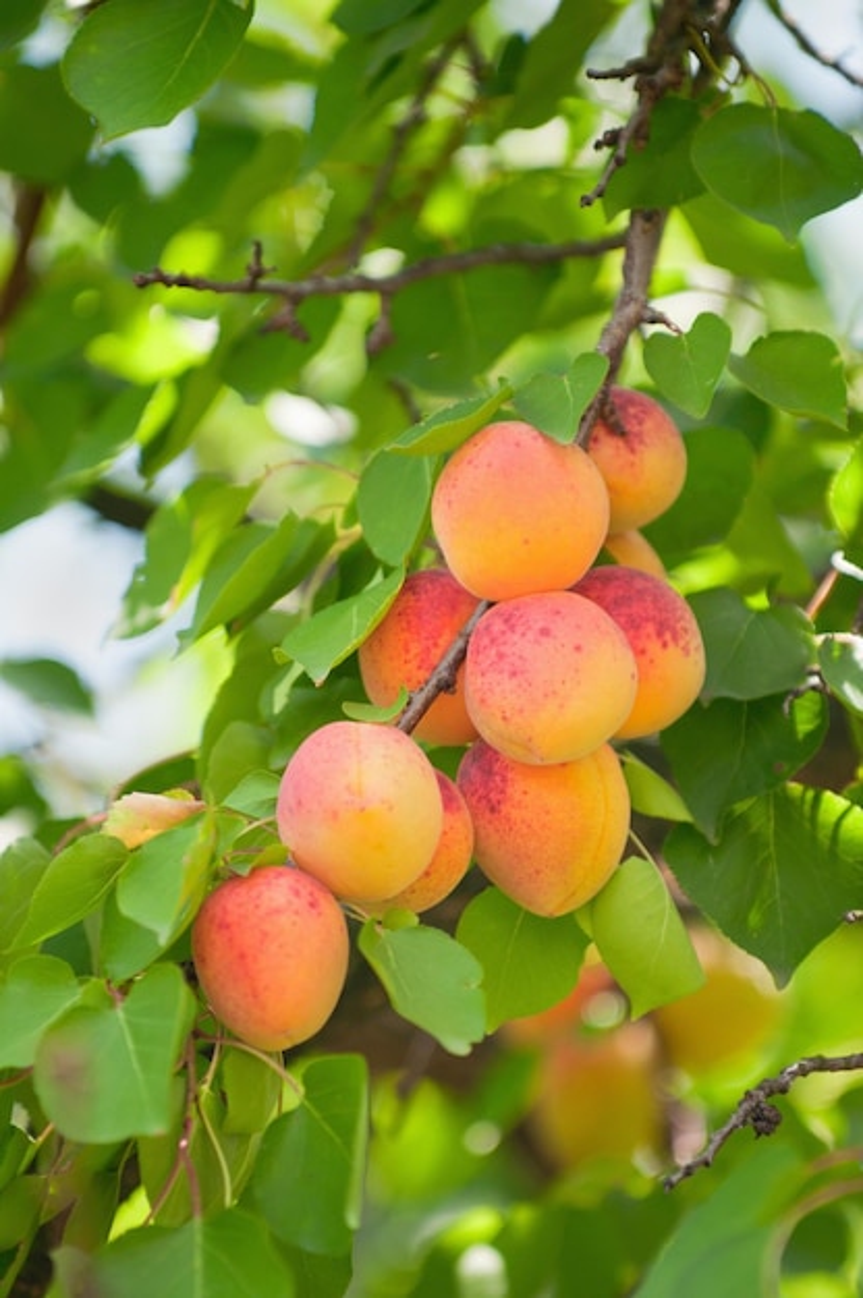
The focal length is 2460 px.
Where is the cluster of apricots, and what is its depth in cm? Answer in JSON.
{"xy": [498, 706], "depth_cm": 66.3}
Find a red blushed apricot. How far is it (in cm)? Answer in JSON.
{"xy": [519, 513], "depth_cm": 67.5}
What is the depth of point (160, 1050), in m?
0.60
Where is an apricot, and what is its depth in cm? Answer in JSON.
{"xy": [270, 954], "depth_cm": 63.1}
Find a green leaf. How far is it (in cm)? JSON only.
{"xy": [316, 1160], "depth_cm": 63.4}
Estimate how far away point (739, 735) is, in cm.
76.0
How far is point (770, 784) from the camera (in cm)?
74.9
